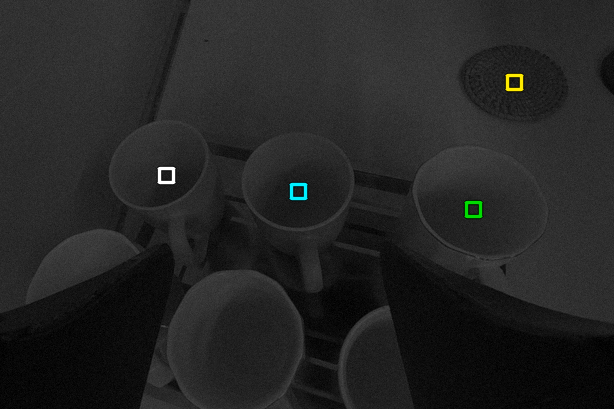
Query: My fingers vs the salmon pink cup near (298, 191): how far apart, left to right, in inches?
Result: right: 0.8 in
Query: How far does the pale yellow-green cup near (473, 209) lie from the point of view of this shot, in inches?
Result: 10.8 in
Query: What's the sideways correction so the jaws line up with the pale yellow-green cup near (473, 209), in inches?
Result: right: 5.9 in
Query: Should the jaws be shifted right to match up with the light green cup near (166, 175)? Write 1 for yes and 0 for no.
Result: 0
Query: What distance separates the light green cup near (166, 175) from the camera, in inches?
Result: 13.4 in
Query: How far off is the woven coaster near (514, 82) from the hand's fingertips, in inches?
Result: 15.6 in
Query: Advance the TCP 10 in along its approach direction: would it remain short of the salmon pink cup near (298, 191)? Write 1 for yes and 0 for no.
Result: 0
